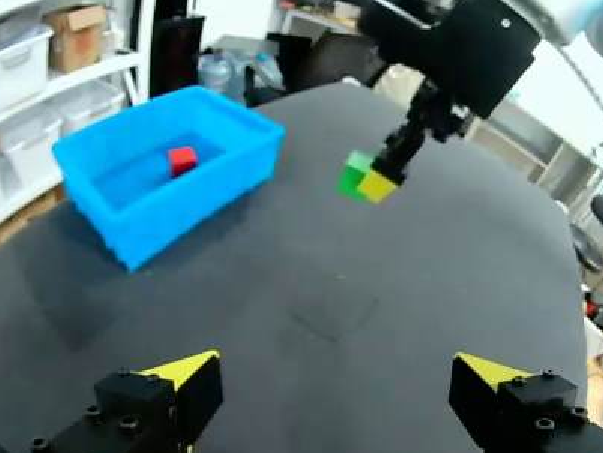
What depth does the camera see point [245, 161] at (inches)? 13.1 inches
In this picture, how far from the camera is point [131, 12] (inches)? 48.6 inches
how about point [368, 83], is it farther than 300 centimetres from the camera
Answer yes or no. no
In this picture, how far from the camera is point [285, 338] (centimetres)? 25.2 centimetres
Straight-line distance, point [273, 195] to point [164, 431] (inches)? 13.0 inches
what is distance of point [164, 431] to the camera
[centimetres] 6.3 centimetres
